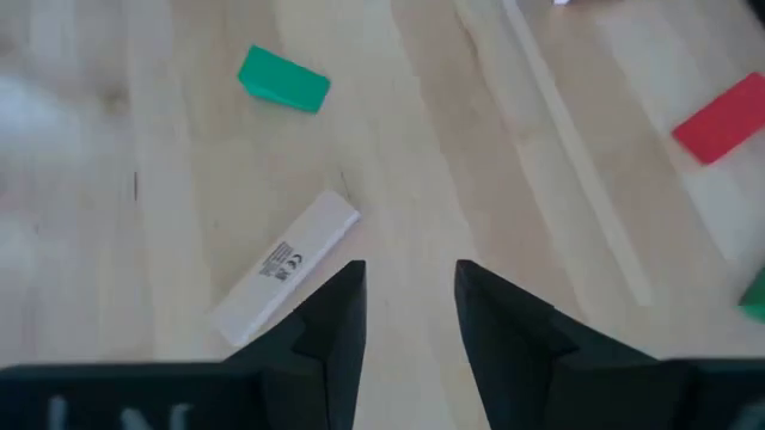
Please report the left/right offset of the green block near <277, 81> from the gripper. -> 3.5 in to the left
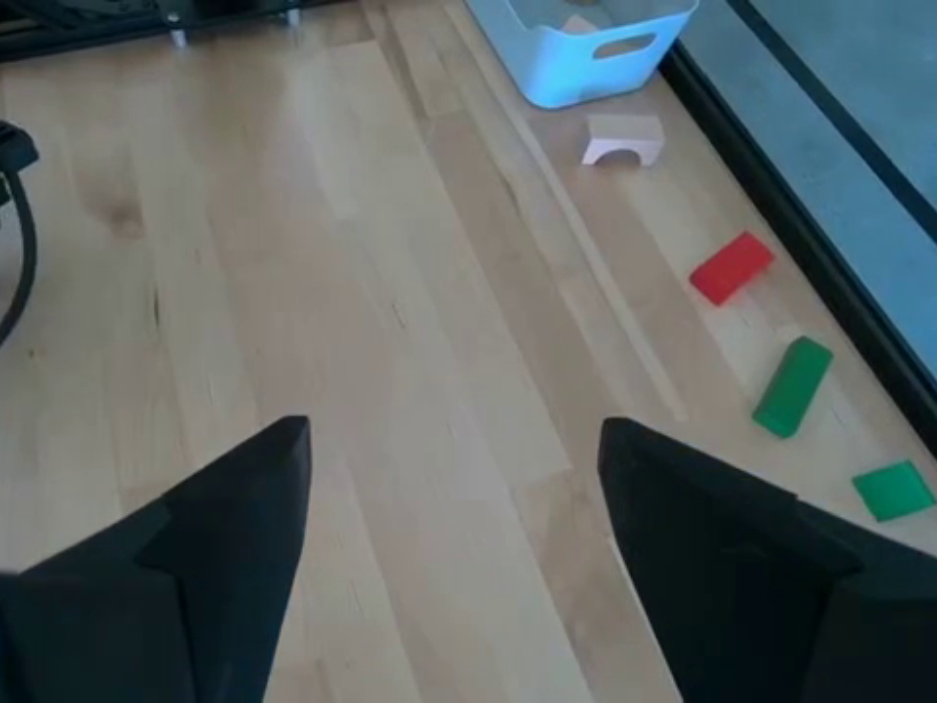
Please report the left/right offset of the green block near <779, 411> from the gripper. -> 10.0 in to the right
